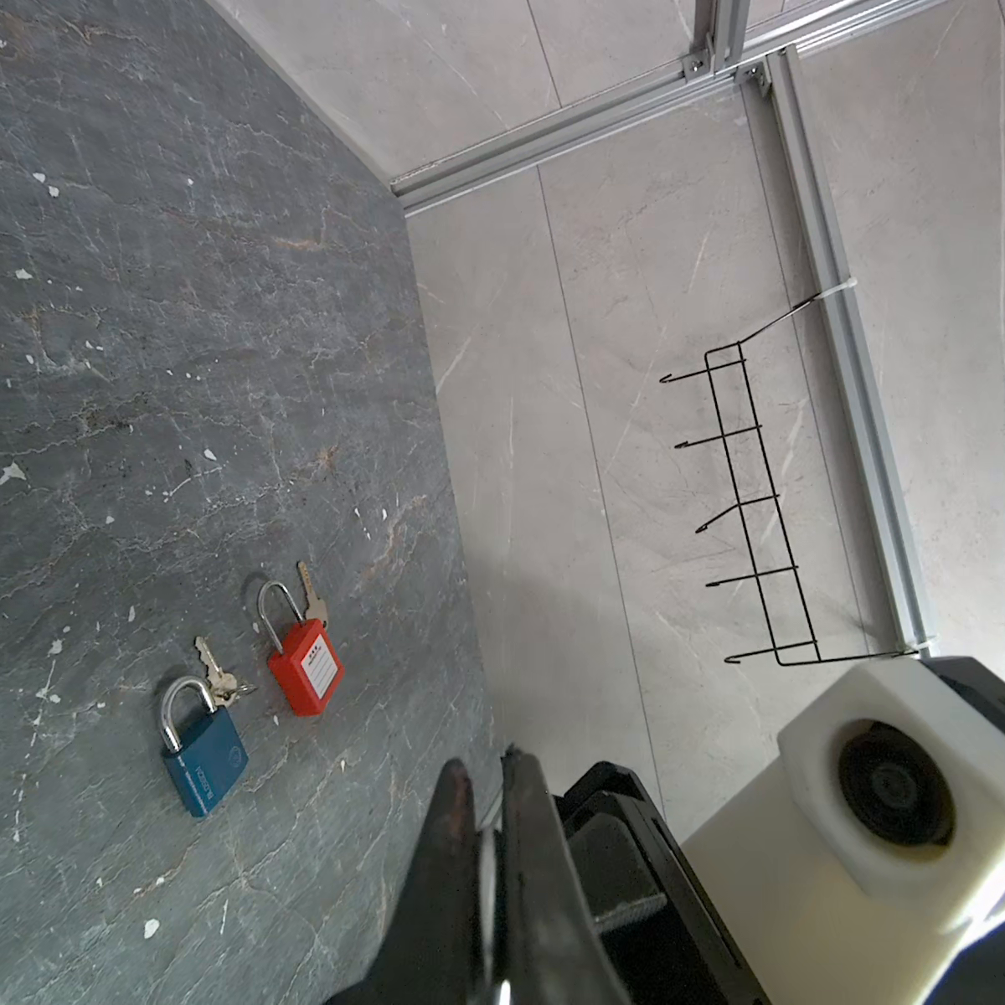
The blue padlock: how long, in cm?
approx. 6.1 centimeters
